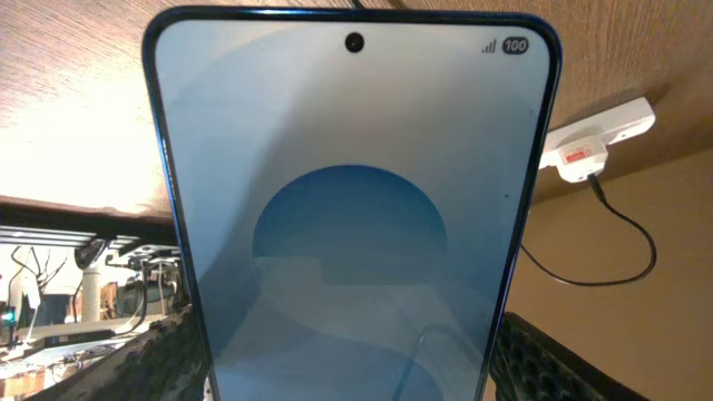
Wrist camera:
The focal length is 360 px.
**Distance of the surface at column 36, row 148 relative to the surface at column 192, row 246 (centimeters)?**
27.6 cm

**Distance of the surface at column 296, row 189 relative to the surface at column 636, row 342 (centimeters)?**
83.0 cm

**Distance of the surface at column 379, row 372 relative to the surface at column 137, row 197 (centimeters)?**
36.3 cm

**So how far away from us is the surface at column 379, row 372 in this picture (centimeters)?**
9.6 cm

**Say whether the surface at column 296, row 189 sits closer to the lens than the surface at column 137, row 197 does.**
yes

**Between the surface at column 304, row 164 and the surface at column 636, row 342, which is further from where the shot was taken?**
the surface at column 636, row 342

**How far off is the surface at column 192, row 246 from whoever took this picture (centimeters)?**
7.9 cm

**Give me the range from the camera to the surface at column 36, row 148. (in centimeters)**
26.3 cm

